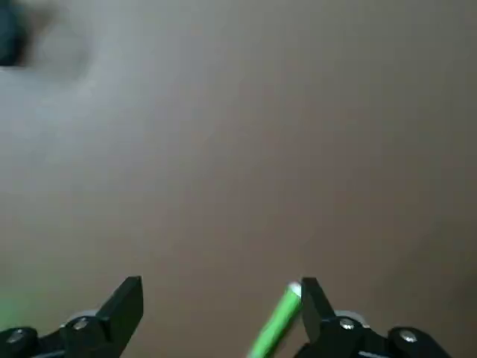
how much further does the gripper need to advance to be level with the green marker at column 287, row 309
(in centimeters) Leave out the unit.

14.7

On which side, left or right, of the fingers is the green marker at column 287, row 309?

right

